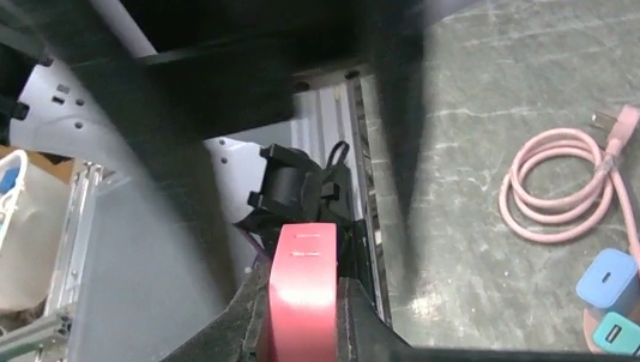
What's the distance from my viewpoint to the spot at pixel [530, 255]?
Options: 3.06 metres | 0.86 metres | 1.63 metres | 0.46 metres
0.46 metres
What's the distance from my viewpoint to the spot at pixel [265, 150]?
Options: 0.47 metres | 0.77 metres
0.47 metres
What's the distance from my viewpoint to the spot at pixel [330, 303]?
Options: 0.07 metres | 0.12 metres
0.12 metres
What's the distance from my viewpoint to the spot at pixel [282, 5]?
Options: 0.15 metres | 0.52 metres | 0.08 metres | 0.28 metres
0.15 metres
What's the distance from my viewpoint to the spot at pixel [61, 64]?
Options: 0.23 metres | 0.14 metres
0.14 metres
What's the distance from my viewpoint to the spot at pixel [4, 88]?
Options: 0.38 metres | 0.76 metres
0.38 metres
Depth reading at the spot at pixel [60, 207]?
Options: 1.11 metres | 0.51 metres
1.11 metres
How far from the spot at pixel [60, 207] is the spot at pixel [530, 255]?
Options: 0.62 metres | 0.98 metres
0.98 metres
